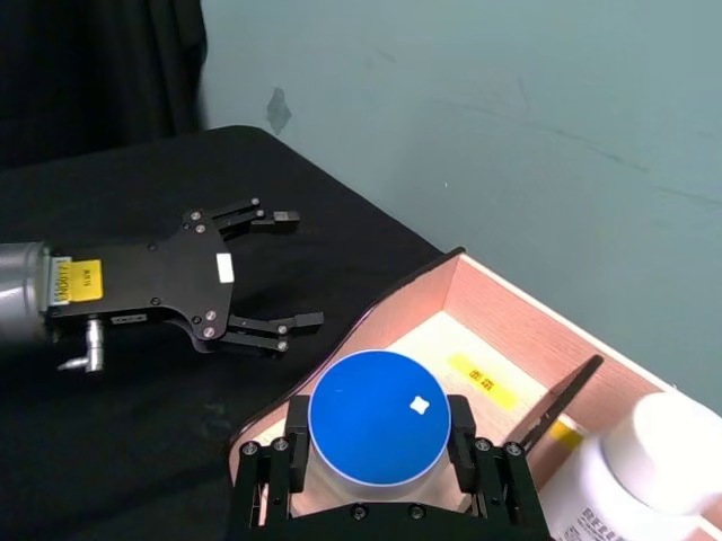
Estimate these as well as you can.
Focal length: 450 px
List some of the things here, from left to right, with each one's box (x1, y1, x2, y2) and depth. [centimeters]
- pink wooden box: [229, 254, 722, 541], 31.7 cm
- white plastic bottle: [539, 392, 722, 541], 14.9 cm

